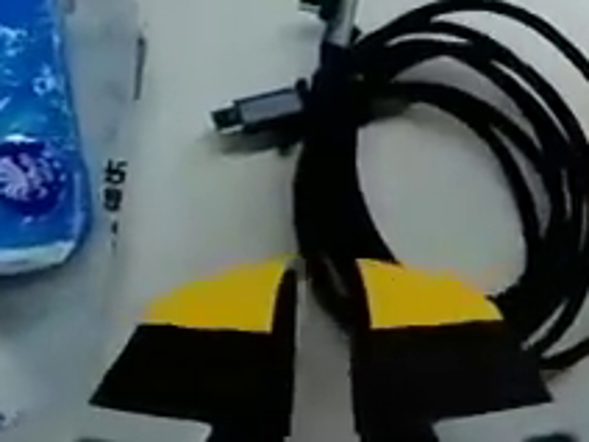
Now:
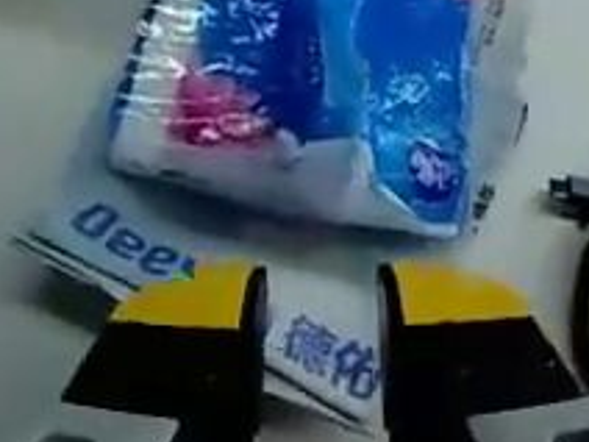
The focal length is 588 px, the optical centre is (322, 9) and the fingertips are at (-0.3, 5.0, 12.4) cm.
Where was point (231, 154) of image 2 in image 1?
out of view
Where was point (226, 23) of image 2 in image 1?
out of view
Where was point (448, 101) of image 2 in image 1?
[32, 75]
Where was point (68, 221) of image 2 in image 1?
out of view
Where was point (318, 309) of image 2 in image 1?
out of view
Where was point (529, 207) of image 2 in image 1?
[195, 160]
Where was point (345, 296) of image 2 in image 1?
out of view
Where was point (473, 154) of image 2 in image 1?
[85, 129]
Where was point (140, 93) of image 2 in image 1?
out of view
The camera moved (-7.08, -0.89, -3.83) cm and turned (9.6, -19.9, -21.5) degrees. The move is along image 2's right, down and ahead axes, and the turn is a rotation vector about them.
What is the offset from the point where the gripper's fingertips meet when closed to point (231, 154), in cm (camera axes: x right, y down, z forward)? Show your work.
Match in image 1: out of view, so can't triangulate
Depth ≈ 14.5 cm
Right of the camera = (x − centre x) × depth ÷ focal length = (231 − 322) × 14.5 ÷ 588 = -2.2 cm
Down from the camera = (y − centre y) × depth ÷ focal length = (154 − 9) × 14.5 ÷ 588 = 3.6 cm
From the fingertips = (right, down, depth) − fingertips = (-2.2, 3.6, 14.5) − (-0.3, 5.0, 12.4) = (-1.9, -1.4, 2.1) cm
Between the fingers? no
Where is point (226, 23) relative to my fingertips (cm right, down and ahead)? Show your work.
Match in image 1: out of view, so can't triangulate
Depth ≈ 18.2 cm
Right of the camera = (x − centre x) × depth ÷ focal length = (226 − 322) × 18.2 ÷ 588 = -3.0 cm
Down from the camera = (y − centre y) × depth ÷ focal length = (23 − 9) × 18.2 ÷ 588 = 0.4 cm
From the fingertips = (right, down, depth) − fingertips = (-3.0, 0.4, 18.2) − (-0.3, 5.0, 12.4) = (-2.7, -4.6, 5.8) cm
Between the fingers? no
